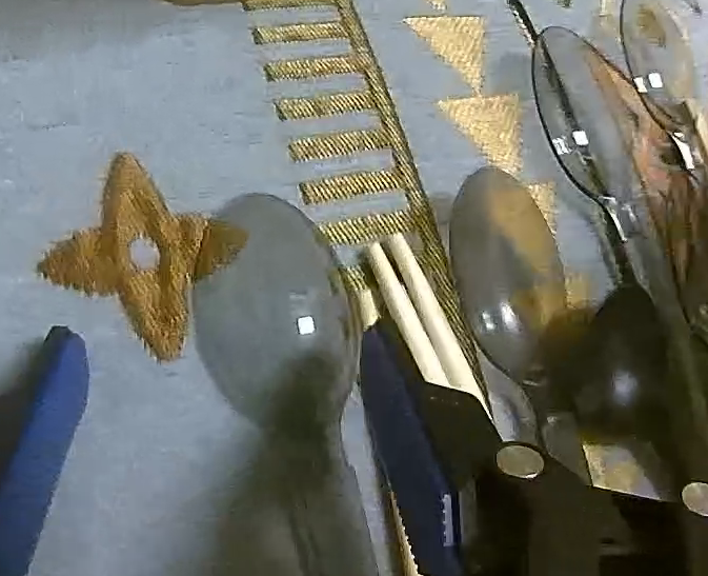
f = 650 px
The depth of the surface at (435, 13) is 177 mm.
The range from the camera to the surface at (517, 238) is 168 mm.
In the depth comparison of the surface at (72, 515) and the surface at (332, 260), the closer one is the surface at (72, 515).
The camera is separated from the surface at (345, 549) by 135 mm.
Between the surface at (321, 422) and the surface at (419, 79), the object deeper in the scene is the surface at (419, 79).
